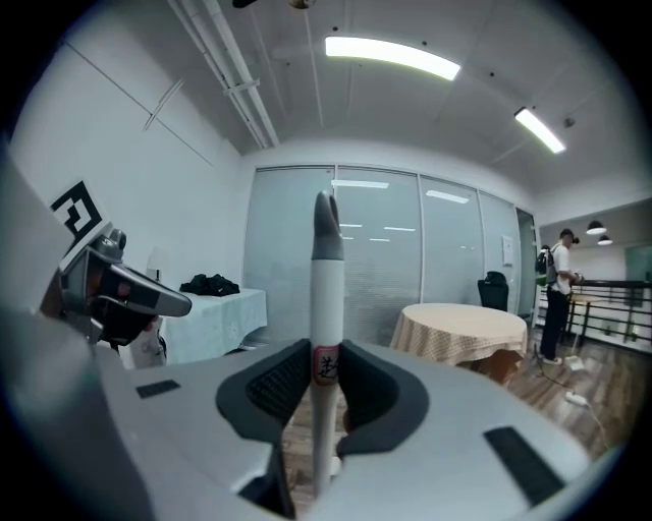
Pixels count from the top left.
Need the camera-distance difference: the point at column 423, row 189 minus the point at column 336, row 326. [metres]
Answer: 1.60
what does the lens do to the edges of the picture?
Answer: fisheye distortion with dark, rounded corners
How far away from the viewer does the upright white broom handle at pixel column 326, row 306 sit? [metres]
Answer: 0.09
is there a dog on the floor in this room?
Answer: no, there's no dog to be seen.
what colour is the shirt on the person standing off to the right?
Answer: the person's shirt is white.
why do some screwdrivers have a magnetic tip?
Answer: it helps hold steel screws in place while you line them up and drive them in.
